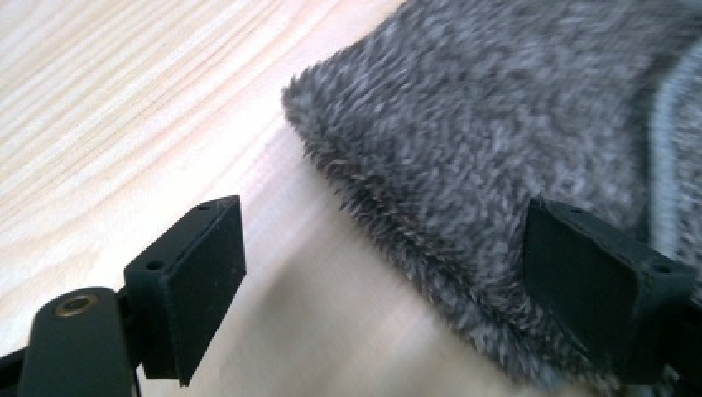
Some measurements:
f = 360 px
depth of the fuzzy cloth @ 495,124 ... 0.10 m
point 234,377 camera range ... 0.11 m
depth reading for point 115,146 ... 0.13 m
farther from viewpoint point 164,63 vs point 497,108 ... Point 164,63
